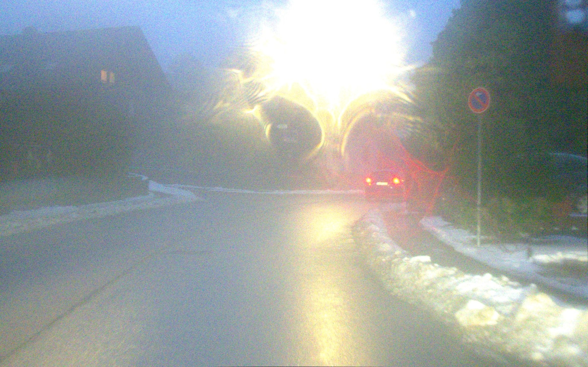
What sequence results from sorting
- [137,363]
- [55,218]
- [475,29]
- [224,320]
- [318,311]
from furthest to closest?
1. [475,29]
2. [55,218]
3. [318,311]
4. [224,320]
5. [137,363]

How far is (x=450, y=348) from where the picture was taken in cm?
892

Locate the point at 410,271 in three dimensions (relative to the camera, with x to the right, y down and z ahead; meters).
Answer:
(1.46, 1.13, 13.01)

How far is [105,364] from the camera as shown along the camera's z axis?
7.98 meters

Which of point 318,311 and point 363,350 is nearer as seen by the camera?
point 363,350

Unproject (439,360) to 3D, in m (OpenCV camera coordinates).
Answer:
(1.18, 1.43, 8.38)

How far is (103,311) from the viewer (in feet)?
34.7

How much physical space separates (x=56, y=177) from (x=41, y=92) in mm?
5809

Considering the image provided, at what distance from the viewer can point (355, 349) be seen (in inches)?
343

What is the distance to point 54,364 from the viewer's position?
7947 mm

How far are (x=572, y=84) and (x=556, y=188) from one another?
15.5 feet

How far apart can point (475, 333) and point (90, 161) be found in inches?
919

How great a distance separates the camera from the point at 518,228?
17629 millimetres

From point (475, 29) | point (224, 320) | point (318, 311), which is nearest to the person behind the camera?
point (224, 320)

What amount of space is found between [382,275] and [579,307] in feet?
13.7

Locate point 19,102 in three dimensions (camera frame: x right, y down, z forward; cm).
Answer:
(-899, -254, 3460)

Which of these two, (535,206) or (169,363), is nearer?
(169,363)

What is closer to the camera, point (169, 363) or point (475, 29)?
point (169, 363)

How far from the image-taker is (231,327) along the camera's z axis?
978 cm

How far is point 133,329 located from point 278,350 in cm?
155

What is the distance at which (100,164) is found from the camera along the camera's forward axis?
32488mm

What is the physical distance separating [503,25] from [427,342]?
1955cm

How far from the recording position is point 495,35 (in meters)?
27.4
